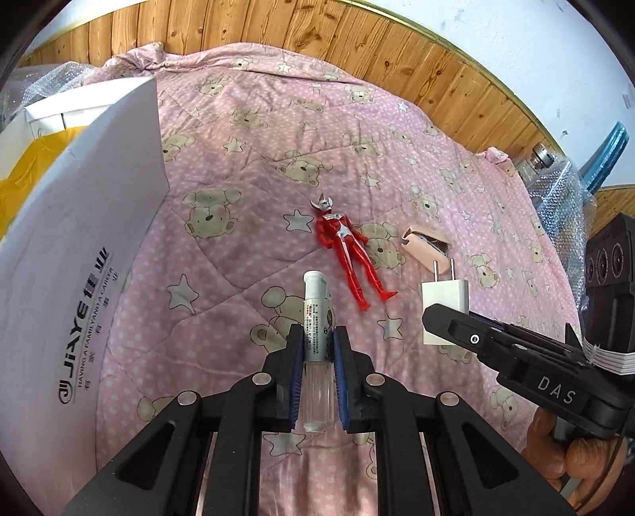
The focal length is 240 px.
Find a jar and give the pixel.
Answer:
(542, 156)

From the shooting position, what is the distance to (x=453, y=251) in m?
0.279

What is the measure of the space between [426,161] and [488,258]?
0.664ft

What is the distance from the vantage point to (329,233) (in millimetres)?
225

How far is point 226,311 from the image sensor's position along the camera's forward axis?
17.0 cm

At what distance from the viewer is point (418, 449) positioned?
4.7 cm

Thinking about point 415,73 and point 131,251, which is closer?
point 131,251

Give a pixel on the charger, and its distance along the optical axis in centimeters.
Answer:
(445, 302), 14.7 centimeters

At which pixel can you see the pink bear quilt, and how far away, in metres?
(246, 199), 0.222 metres

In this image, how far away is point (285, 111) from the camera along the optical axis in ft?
1.071

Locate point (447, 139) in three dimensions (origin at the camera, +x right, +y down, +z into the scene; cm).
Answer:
(30.6, -30.6, 45.7)

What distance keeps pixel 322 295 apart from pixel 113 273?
15.3 cm

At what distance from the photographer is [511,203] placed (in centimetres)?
42.8

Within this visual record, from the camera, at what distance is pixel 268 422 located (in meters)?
0.066

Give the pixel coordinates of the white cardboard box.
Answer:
(79, 258)

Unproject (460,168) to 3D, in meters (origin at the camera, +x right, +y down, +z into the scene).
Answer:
(0.300, -0.212, 0.417)

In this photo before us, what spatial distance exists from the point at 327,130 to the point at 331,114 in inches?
2.03

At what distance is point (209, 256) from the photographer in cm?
18.5

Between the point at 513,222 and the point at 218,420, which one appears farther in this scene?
the point at 513,222

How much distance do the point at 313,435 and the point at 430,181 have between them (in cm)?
37.5

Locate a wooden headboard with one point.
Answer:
(318, 44)

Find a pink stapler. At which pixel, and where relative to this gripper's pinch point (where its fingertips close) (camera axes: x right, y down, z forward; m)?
(425, 246), offset (0.114, -0.058, 0.108)

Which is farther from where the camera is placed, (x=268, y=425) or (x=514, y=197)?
(x=514, y=197)
